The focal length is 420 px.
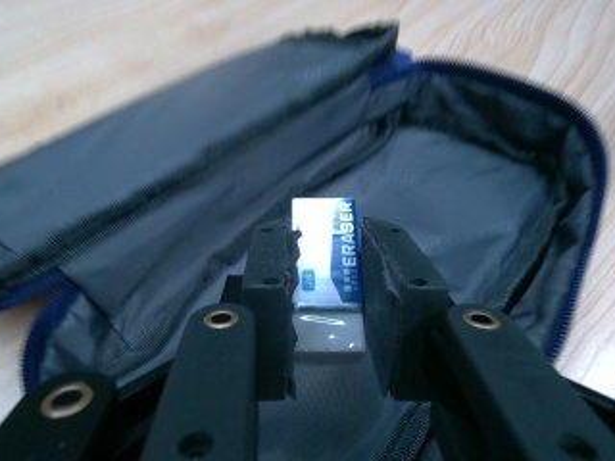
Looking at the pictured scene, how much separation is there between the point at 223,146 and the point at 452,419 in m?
0.122

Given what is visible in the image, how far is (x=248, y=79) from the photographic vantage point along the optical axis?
0.642 ft

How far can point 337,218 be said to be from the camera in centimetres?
11.0

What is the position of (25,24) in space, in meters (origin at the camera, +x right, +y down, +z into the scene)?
(-0.196, -0.144, 0.278)

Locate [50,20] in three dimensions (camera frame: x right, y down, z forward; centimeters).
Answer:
(-18.1, -14.9, 28.3)

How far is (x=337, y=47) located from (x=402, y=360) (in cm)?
16.5

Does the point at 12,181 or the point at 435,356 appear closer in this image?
the point at 435,356

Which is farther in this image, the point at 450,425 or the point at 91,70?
the point at 91,70

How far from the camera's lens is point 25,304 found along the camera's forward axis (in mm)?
159

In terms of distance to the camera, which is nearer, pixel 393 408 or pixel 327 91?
pixel 393 408

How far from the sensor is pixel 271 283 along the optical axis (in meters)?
0.078

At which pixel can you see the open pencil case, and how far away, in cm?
(471, 193), 19.5 cm

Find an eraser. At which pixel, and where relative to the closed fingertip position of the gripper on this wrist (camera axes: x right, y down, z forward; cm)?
(323, 254), offset (0.1, -0.2, -1.2)

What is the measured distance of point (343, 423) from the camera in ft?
0.461

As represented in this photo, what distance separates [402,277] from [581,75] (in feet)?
0.905

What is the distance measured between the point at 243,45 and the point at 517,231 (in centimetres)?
20.4

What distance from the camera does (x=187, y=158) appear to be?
150 millimetres

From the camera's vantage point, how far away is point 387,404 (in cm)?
14.5

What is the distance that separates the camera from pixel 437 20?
0.309m
